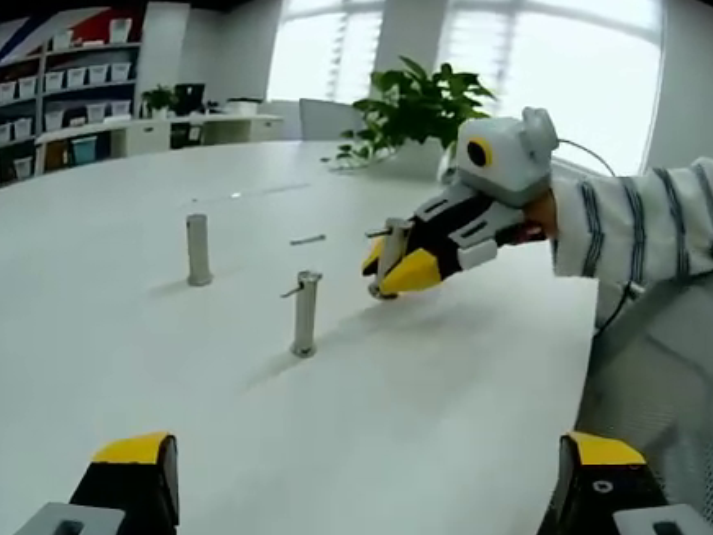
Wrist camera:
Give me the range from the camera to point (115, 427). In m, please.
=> 0.153
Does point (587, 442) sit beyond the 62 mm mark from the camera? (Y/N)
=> Y
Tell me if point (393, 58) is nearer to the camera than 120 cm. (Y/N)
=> N
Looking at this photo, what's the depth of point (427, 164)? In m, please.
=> 0.969
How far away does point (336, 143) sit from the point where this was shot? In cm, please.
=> 146.8
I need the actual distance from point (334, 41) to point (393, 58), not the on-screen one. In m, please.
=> 0.936
